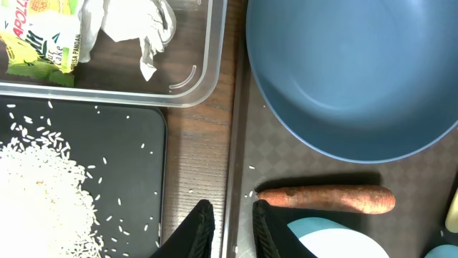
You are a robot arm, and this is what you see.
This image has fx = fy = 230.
Suppose a robot must pull the dark blue bowl located at (x=353, y=58), not push it, so it lines up with the image centre. Which side of the dark blue bowl located at (x=353, y=58) should the gripper hold, right or left?

left

In a list sorted by increasing x-coordinate, would an object exactly at the image centre come after or before the carrot?

before

When the carrot is dragged toward the photo's centre, which side of it leads, right or left?

left

